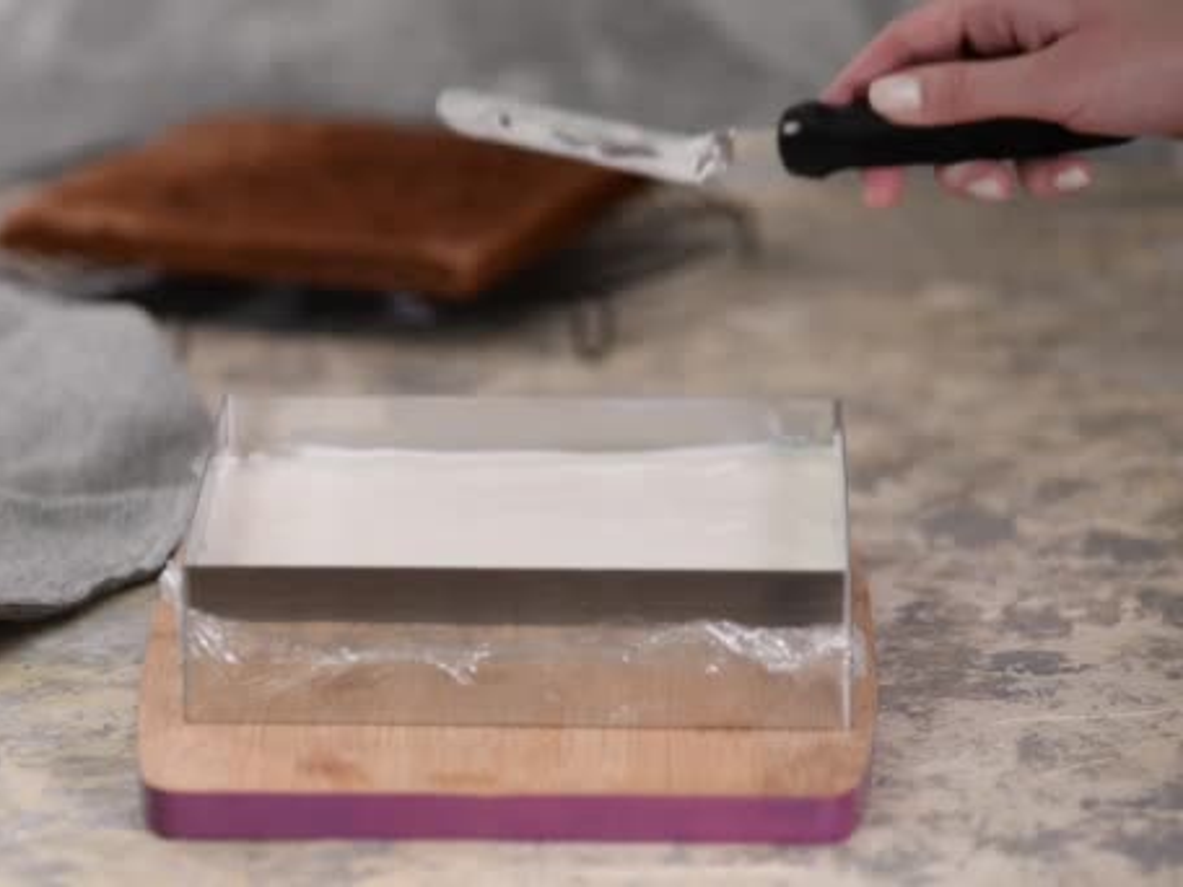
In the real world, the longest dimension of the offset spatula is about 9.0 inches.
Of the black spatula handle and the chocolate sponge cake, the more remote from the camera is the chocolate sponge cake.
